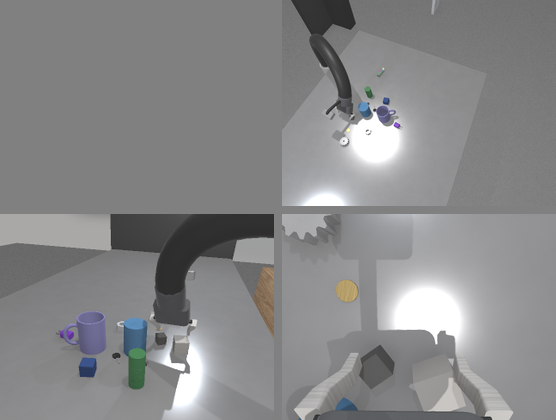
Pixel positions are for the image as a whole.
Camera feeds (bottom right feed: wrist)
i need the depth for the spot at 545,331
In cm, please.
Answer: 18.2cm
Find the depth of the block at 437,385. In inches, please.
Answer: 5.6in
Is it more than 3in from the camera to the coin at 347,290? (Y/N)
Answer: Y
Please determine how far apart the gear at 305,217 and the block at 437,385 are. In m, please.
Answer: 0.170m
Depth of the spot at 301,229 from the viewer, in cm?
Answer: 13.1cm
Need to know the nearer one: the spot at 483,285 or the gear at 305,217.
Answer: the gear at 305,217
